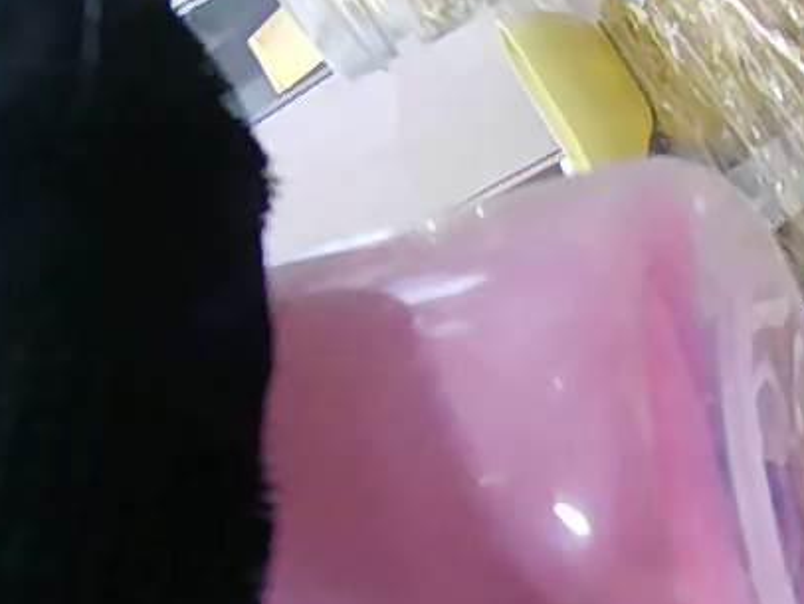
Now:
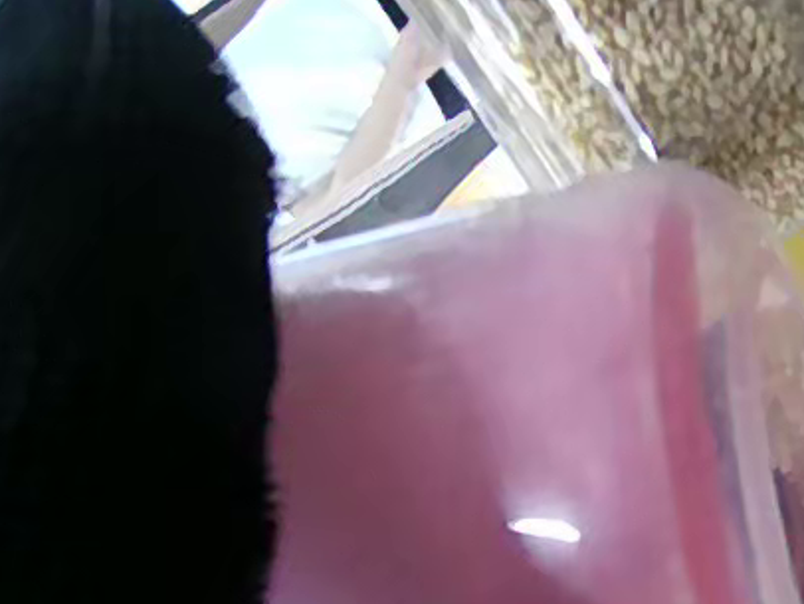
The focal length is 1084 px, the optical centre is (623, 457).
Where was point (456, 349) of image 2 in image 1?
moved
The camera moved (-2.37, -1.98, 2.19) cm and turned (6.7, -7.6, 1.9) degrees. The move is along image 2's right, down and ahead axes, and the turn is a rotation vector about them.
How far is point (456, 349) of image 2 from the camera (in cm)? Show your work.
In image 1: it moved, so can't triangulate
Estimated depth ~ 8.9 cm
